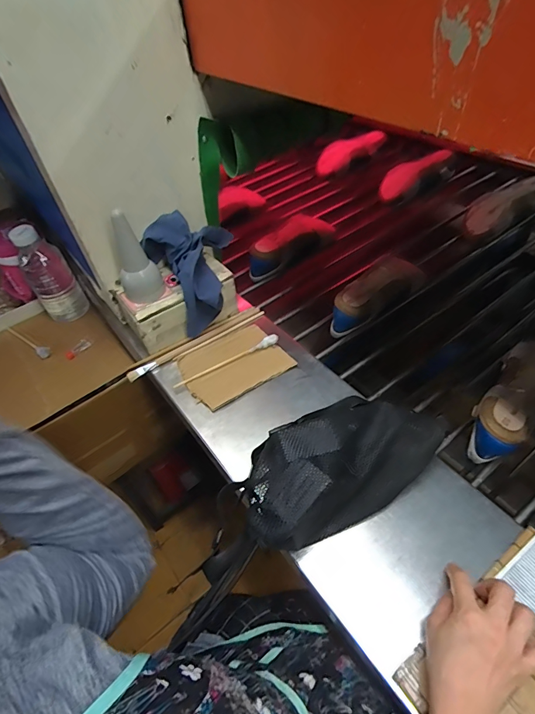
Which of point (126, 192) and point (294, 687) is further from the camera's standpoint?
point (126, 192)

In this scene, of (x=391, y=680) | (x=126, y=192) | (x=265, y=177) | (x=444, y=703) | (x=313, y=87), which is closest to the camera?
(x=444, y=703)

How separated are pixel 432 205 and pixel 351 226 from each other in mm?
278

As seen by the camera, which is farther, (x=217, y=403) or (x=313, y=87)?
(x=217, y=403)

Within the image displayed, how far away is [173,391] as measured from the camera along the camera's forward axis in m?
0.648

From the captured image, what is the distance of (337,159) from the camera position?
1292mm

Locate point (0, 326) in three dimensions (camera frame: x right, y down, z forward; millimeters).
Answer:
(-631, -71, 901)

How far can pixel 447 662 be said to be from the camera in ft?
1.122

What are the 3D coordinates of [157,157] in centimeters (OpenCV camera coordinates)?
(-18.4, -33.2, 64.2)

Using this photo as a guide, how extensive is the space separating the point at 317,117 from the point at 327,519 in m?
0.661

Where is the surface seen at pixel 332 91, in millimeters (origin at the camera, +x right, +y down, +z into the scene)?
(86, -353, 518)

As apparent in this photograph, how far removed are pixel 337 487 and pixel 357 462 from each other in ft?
0.155

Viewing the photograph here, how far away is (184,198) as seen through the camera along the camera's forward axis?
707 millimetres

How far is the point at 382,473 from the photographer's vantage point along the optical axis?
0.475m

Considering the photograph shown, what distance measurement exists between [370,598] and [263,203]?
103.0cm

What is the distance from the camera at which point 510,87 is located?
28.4cm

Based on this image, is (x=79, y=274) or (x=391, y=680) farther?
(x=79, y=274)

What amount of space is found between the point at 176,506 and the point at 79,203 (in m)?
1.003

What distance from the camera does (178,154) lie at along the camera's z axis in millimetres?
659

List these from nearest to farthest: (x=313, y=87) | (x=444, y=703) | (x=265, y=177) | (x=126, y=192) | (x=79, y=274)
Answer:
(x=444, y=703) < (x=313, y=87) < (x=126, y=192) < (x=79, y=274) < (x=265, y=177)

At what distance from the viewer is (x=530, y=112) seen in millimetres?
281

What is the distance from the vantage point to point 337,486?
1.443 feet

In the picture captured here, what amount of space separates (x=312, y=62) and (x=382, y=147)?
981mm
